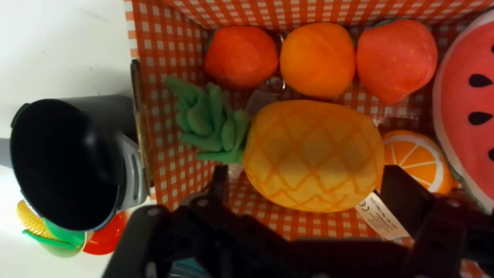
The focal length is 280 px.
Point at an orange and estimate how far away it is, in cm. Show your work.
Position in the image: (318, 59)
Opposite edges: (279, 61), (355, 59)
Size in the image = sqrt((355 - 279)^2 + (61 - 59)^2) = 76 px
Physical size: about 5.3 cm
Distance = focal length * physical size / size in the image = 280 * 5.3 / 76 = 19.5 cm
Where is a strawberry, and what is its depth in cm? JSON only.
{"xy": [396, 59], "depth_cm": 18.3}
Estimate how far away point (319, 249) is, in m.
0.091
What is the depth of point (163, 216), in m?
0.106
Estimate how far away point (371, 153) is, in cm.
17.8
